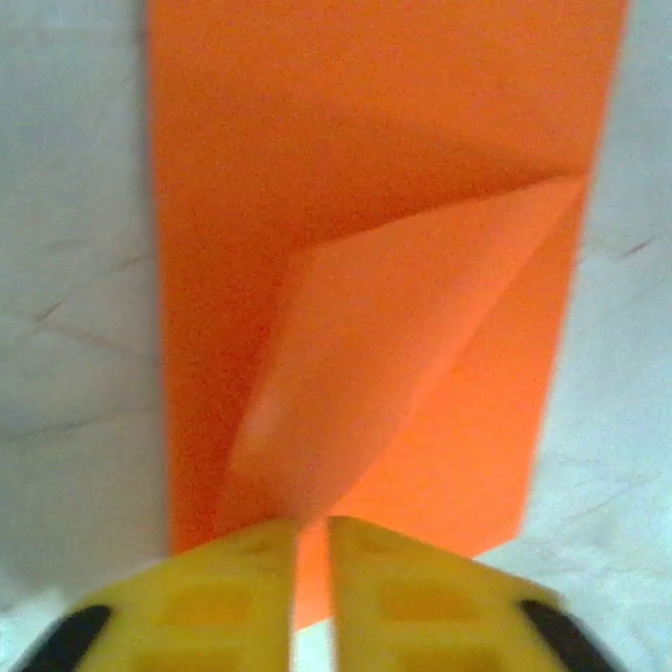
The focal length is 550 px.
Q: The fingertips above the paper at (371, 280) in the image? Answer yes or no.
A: No
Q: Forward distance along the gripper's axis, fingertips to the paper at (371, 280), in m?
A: ~0.024 m
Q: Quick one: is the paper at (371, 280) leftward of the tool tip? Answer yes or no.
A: No
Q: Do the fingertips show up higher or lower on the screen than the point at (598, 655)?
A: Higher
